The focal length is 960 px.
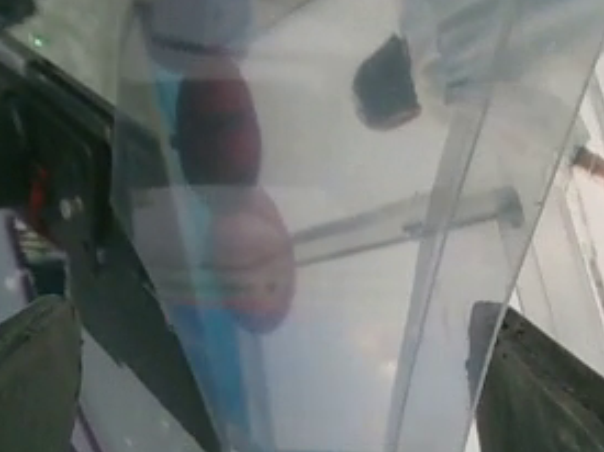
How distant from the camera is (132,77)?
1.348ft

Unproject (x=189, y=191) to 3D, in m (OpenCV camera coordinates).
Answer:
(-0.045, -0.014, 0.380)

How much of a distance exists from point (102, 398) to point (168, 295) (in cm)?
12.9

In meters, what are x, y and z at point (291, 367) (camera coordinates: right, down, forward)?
(-0.004, 0.049, 0.336)

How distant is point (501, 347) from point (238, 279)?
242 millimetres

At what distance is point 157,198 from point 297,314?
0.111 meters

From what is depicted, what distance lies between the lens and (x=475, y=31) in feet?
0.771

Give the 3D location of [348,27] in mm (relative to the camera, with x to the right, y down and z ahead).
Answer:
(13, -58, 277)

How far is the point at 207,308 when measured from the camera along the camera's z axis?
1.254 ft

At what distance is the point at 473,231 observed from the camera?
0.249m

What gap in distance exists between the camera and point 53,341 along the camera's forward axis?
0.132 m

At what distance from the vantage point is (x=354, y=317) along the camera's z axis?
29.9 cm

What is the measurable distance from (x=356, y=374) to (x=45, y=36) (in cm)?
29.3

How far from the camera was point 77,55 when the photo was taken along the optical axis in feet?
1.540

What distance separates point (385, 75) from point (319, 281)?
0.079 m

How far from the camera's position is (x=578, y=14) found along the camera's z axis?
208mm

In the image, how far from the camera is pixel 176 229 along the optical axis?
15.63 inches

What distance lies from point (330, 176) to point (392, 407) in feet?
0.239
